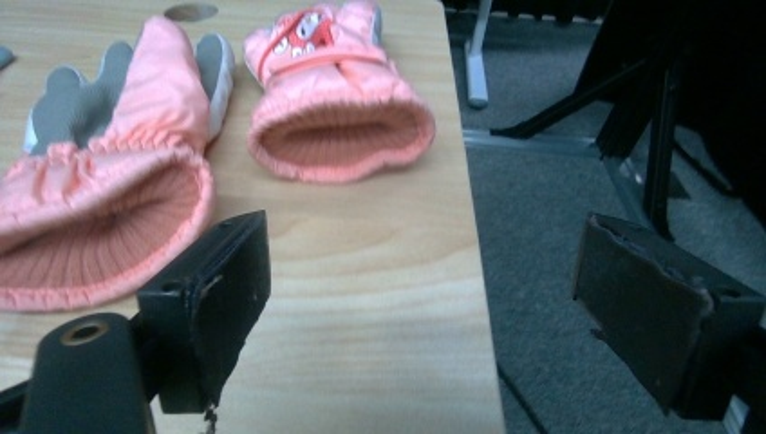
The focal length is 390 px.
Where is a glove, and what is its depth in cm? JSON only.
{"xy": [342, 116], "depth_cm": 19.8}
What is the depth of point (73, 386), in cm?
4.9
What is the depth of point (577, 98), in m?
1.138
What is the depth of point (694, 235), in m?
1.036
